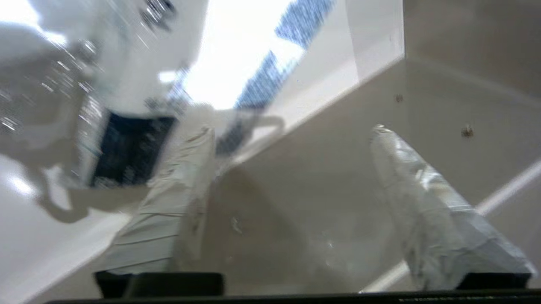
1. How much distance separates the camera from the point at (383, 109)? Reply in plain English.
Roughly 22.7 cm from the viewpoint.
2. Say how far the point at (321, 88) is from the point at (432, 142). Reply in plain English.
Roughly 9.6 cm.
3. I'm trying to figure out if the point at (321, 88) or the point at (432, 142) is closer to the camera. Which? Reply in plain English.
I'd say the point at (432, 142).
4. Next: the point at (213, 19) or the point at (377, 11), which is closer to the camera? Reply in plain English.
Should be the point at (213, 19).
